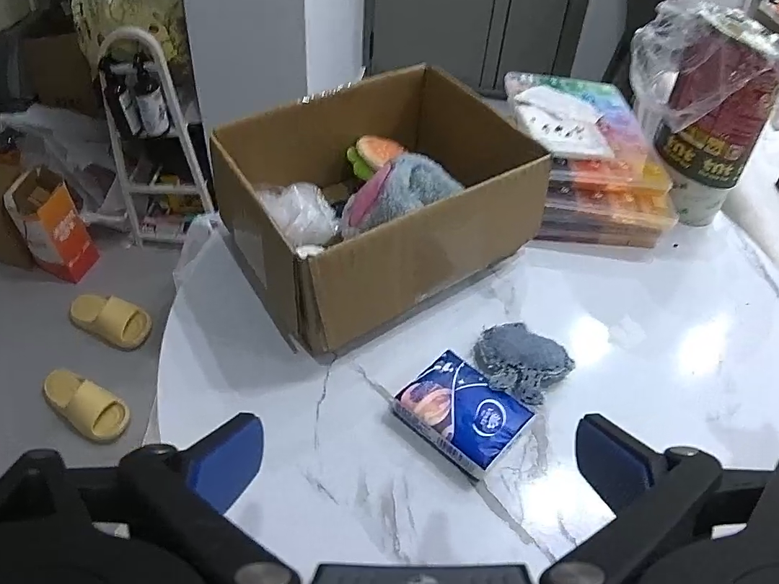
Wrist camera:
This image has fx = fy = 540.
(1) Suppose the fingers open to 14cm. Is the blue tissue pack too wide to slip between them? True or false?
Solution: False.
(2) Should the brown cardboard box seen at [332, 297] go down or up in the frame in order to reach the blue tissue pack?
Solution: Down.
